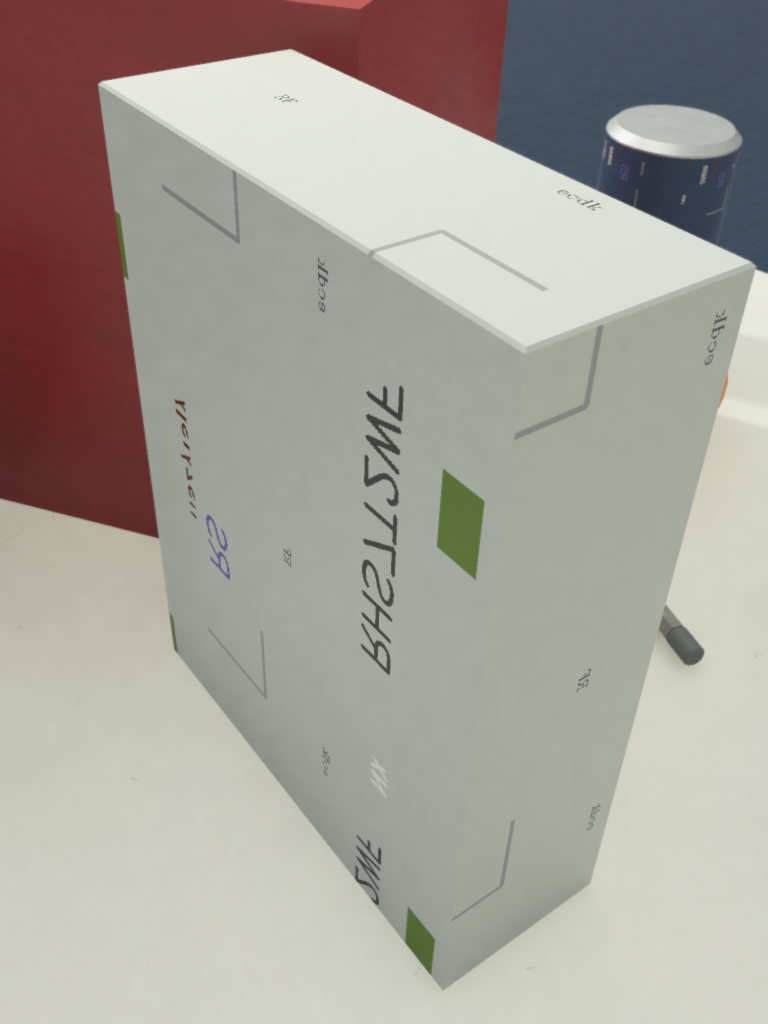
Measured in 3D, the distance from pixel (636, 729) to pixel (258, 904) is 0.147 metres.
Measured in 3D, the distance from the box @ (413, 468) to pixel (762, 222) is 2.306 metres.
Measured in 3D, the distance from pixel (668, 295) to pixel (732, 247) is 2.159 metres.
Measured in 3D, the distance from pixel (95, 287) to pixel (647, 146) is 0.275 metres.
